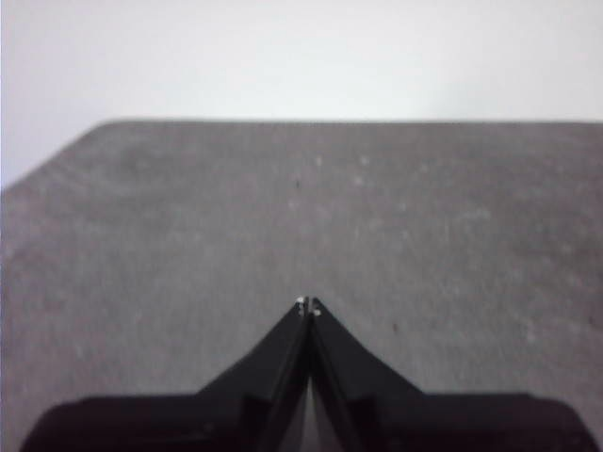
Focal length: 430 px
distance from camera to pixel (x=464, y=18): 70 centimeters
camera-to-pixel (x=522, y=376) distance: 28 centimeters
depth at pixel (x=553, y=195): 51 centimeters
